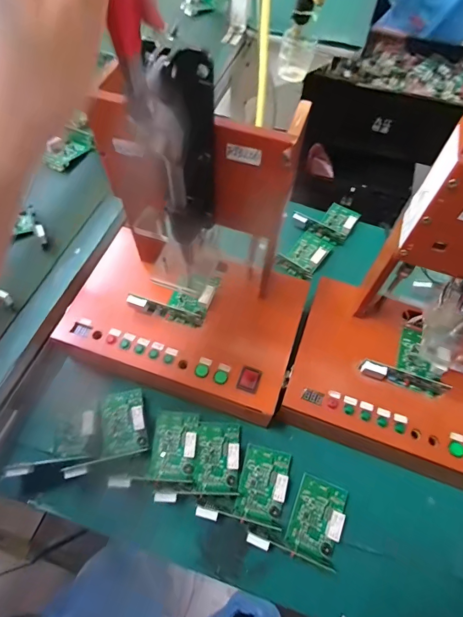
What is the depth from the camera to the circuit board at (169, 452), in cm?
46.5
